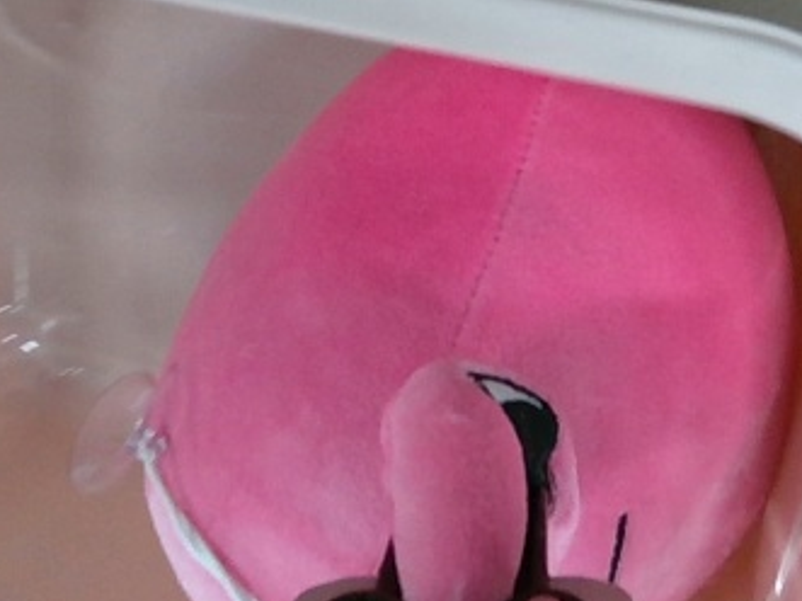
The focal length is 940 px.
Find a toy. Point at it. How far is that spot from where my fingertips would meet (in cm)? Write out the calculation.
Where the fingertips would meet: at (474, 536), depth ≈ 16.4 cm
Toy: at (507, 262), depth ≈ 18.5 cm
Ahead = object depth - fingertip depth = 18.5 - 16.4 = 2.1 cm
Right of the fingertips ≈ 0.5 cm
Down from the fingertips ≈ -4.6 cm
Distance = √(ahead² + right² + down²) = √(2.1² + 0.5² + (-4.6)²) = 5.1 cm
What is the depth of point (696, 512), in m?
0.196
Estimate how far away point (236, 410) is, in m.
0.178
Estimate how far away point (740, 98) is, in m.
0.148
